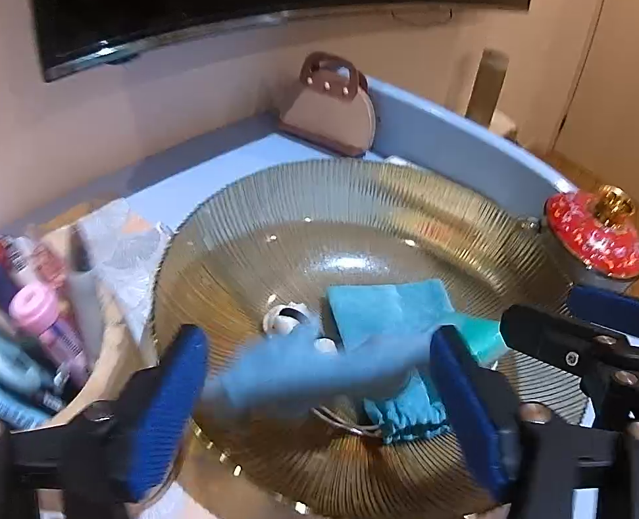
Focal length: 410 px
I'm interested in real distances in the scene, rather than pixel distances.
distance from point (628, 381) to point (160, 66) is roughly 0.44 m
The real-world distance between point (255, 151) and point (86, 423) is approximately 0.41 m.
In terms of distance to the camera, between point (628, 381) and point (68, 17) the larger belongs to point (68, 17).
